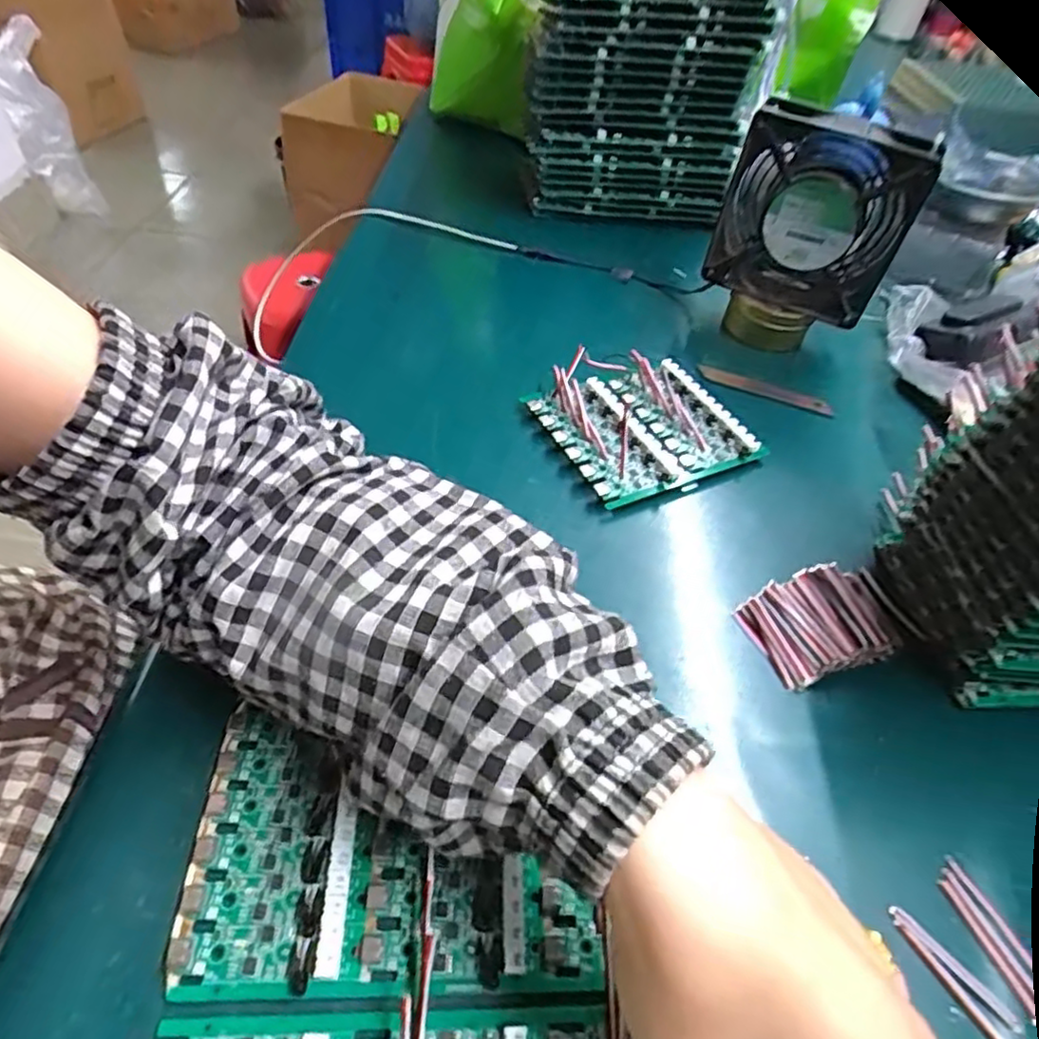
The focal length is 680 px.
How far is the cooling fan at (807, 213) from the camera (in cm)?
46.0
